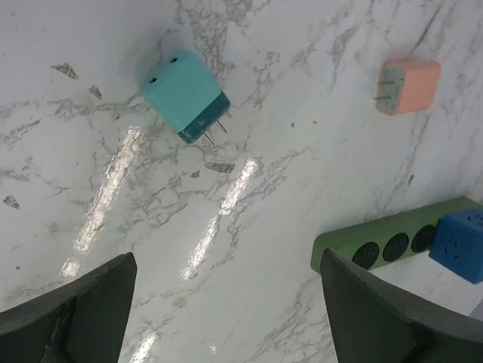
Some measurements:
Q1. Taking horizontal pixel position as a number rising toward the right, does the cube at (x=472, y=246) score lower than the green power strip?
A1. no

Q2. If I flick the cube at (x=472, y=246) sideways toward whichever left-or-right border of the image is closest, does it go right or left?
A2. right

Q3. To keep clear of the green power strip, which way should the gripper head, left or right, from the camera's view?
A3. left

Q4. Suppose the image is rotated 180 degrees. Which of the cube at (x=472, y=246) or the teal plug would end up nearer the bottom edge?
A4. the teal plug

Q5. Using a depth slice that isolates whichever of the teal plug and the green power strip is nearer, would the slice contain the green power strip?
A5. no

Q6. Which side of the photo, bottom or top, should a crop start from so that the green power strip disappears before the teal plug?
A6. bottom

